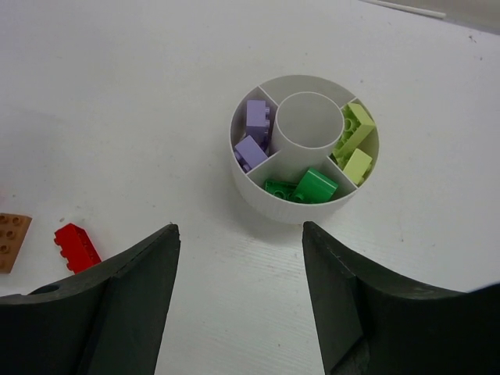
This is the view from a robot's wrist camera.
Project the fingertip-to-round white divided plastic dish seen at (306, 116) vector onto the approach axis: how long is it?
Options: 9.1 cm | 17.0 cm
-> 17.0 cm
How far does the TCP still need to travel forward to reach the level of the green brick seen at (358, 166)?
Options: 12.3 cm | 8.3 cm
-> 12.3 cm
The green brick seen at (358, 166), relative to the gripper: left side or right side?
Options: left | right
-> right
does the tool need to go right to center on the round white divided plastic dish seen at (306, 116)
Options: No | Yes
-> Yes
